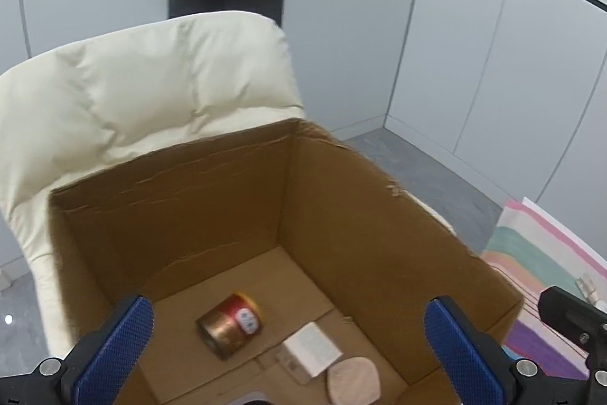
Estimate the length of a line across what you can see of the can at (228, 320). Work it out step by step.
True span ≈ 5.2 cm
Edge pixels: (217, 305), (245, 343)
Span in the image = √((245 - 217)² + (343 - 305)²) = 47 px
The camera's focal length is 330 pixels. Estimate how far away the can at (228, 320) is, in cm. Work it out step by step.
Distance = focal length × true span / span in the image = 330 × 5.2 / 47 = 36.5 cm
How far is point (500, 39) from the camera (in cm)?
98.3
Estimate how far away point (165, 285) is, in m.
0.391
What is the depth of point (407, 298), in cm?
30.9
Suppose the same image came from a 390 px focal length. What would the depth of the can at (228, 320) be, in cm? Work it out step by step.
Distance = focal length × true span / span in the image = 390 × 5.2 / 47 = 43.1 cm
